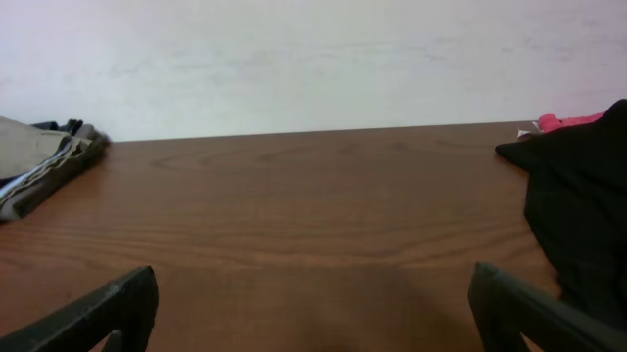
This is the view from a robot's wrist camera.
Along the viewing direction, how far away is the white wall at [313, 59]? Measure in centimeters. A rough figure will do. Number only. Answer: 54
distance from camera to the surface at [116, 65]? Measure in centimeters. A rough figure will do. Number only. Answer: 57
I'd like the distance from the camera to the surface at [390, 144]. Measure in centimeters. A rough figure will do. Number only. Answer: 54
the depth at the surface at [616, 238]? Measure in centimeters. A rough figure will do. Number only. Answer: 31
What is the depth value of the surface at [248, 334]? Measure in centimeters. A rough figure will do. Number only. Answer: 26
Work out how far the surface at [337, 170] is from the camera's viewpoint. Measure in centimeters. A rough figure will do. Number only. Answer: 48
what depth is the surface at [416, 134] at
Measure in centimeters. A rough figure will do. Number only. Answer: 56
